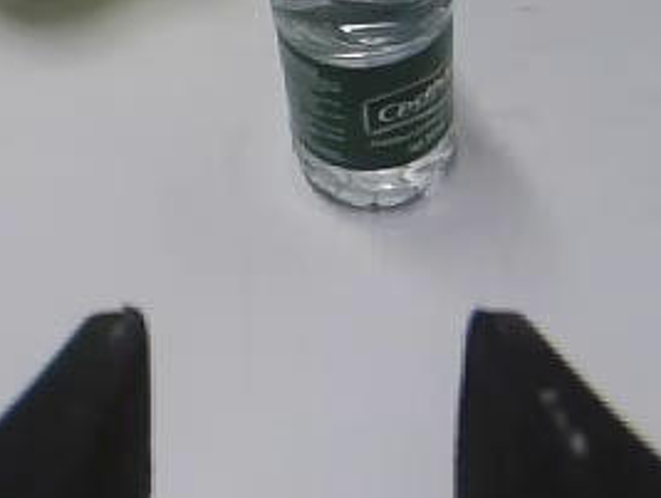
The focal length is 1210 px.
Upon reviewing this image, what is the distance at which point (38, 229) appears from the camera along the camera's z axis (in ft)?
1.457

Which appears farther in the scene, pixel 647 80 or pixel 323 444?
pixel 647 80

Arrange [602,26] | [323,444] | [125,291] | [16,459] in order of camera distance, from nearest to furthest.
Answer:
[16,459], [323,444], [125,291], [602,26]

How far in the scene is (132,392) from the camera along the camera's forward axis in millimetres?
109

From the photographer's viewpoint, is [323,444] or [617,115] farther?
[617,115]

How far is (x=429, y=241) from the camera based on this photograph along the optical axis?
0.427m

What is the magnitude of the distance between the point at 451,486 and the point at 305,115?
0.408ft

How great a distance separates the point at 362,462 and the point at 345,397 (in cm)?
2.2

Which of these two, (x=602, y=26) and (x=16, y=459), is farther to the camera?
(x=602, y=26)

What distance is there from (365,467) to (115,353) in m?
0.284

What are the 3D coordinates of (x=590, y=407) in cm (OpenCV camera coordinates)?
(2.1, 1.2, 10.1)

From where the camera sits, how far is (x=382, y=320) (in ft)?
1.350

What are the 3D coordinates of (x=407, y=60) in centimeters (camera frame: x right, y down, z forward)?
(2.4, -5.8, 37.4)

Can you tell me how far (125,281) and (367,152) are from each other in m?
0.097

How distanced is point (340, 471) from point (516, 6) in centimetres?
20.6

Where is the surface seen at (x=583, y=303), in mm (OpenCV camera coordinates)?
(82, 17, 409)

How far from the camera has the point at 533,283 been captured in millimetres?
415

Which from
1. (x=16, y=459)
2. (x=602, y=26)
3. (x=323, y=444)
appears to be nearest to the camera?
(x=16, y=459)

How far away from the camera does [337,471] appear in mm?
384

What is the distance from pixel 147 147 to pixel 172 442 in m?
0.121

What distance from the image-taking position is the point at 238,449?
39.0cm

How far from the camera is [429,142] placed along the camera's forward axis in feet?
1.358

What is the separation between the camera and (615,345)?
0.401 m
